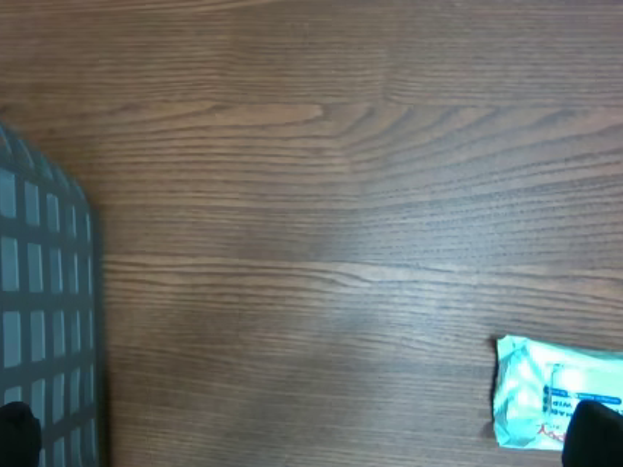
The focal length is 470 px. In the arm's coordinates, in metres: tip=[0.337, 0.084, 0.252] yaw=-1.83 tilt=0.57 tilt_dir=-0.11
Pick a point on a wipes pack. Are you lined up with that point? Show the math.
Wipes pack: at (555, 376)
Spot straight below the gripper: (316, 346)
Offset right in the image ≈ 0.159 m
Offset up in the image ≈ -0.016 m
Image right, in the arm's axes = (cos(yaw), sin(yaw)) = (cos(-1.83), sin(-1.83)) = (-0.256, -0.967)
Image up, in the arm's axes = (-sin(yaw), cos(yaw)) = (0.967, -0.256)
Move = offset right × image right + offset up × image up = 0.159 × (-0.256, -0.967) + (-0.016) × (0.967, -0.256) = (-0.056, -0.150) m
Goal = tip + move = (0.337, 0.084) + (-0.056, -0.150) = (0.281, -0.066) m
Distance to move = √((-0.056)² + (-0.150)²) = 0.160 m
Lined up (within 0.02 m)? 0.160 ≥ 0.02, so no
